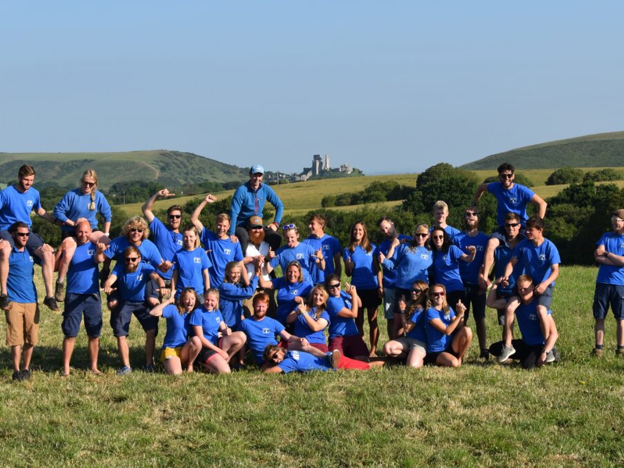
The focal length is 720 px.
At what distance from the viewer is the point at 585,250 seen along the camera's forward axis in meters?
42.5

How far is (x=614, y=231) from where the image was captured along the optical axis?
10.6m

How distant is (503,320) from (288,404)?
3.68 meters

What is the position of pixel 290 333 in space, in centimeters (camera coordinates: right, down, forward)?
(-30, 141, 1026)

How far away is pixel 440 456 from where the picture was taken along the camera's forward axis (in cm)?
657

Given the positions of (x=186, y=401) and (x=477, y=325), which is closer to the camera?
(x=186, y=401)

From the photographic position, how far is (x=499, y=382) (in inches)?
348

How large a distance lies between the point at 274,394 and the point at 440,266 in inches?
128

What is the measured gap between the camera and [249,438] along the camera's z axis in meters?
7.08

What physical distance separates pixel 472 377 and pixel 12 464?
5376 millimetres

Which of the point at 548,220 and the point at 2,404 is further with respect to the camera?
the point at 548,220

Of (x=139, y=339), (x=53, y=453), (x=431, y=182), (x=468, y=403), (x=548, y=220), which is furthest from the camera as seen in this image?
(x=431, y=182)

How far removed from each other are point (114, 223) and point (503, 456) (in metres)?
61.4

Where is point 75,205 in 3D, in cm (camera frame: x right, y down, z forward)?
(-343, -41, 1044)

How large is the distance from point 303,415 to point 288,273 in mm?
2849

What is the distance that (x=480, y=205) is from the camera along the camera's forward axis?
5177 centimetres

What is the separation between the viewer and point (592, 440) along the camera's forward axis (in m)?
6.90

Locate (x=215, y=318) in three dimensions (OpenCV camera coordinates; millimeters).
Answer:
(-1322, 1153, 9862)

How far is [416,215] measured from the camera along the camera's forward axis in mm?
57880

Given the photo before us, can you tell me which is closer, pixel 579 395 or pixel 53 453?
pixel 53 453

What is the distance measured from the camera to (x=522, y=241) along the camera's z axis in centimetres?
1004

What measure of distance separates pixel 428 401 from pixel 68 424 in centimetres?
390

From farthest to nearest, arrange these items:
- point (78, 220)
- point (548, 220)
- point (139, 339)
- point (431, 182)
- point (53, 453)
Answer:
point (431, 182) → point (548, 220) → point (139, 339) → point (78, 220) → point (53, 453)
